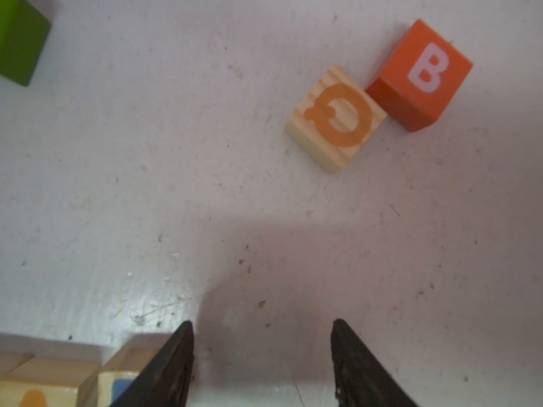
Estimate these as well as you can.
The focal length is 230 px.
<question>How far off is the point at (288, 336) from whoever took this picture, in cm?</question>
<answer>10.8 cm</answer>
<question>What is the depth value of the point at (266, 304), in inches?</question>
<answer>4.2 in</answer>
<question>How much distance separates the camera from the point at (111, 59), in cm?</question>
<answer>10.3 cm</answer>
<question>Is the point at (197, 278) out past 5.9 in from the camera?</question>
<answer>no</answer>
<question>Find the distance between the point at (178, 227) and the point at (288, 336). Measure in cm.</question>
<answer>7.0 cm</answer>
